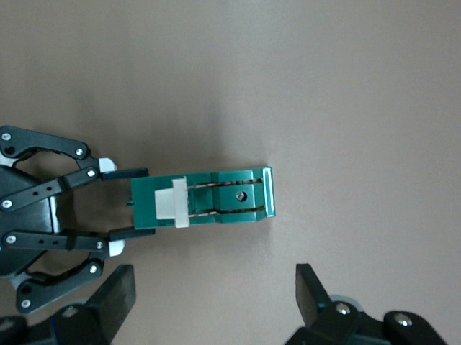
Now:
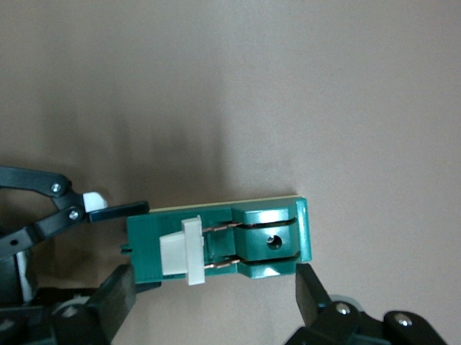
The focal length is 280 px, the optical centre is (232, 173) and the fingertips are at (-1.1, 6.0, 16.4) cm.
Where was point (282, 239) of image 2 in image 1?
[248, 194]
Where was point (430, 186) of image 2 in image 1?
[378, 161]
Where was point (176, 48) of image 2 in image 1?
[172, 49]
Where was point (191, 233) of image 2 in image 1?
[178, 188]
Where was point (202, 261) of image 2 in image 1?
[186, 210]
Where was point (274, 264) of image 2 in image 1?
[242, 213]
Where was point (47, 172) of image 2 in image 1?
[73, 140]
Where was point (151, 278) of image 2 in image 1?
[148, 225]
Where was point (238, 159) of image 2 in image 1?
[220, 137]
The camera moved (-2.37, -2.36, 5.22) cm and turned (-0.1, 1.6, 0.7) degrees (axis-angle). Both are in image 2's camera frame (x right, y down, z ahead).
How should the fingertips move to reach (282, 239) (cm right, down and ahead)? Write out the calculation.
In image 1: (248, 194)
Lens distortion: small
With the camera's turn undone = (248, 194) rotated by (0.1, -1.6, -0.7) degrees = (240, 193)
Disparity in y = 193 - 239 = -46 px
Pixels from centre = 193 - 173 = 20 px
Depth = (focal length · move down - pixels from centre · move ahead) / disparity = (280 · (-2.36) - 20 · 5.22) / (-46) = (-660.8 - 104.4) / (-46) = -765.2 / (-46) = 16.6 cm
Right of the camera = (x - centre x) · depth / focal length = (282 - 232) · 16.6 / 280 = 3.0 cm
Down from the camera = (y - centre y) · depth / focal length = (239 - 173) · 16.6 / 280 = 3.9 cm
Offset = (right, down, depth) - fingertips = (3.0, 3.9, 16.6) - (-1.1, 6.0, 16.4) = (4.1, -2.1, 0.2) cm
Between the fingers? no
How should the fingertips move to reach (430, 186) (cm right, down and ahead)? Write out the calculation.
In image 1: (378, 161)
Lens distortion: small
With the camera's turn undone = (378, 161) rotated by (0.1, -1.6, -0.7) degrees = (368, 159)
Disparity in x = 368 - 430 = -62 px
Pixels from centre = 368 - 232 = 136 px
Depth = (focal length · move right - pixels from centre · move ahead) / disparity = (280 · (-2.37) - 136 · 5.22) / (-62) = (-663.6 - 709.92) / (-62) = -1373.52 / (-62) = 22.2 cm
Right of the camera ≈ 16.0 cm
Down from the camera ≈ 1.0 cm
Offset = (right, down, depth) - fingertips = (16.0, 1.0, 22.2) - (-1.1, 6.0, 16.4) = (17.1, -5.0, 5.8) cm
Between the fingers? no
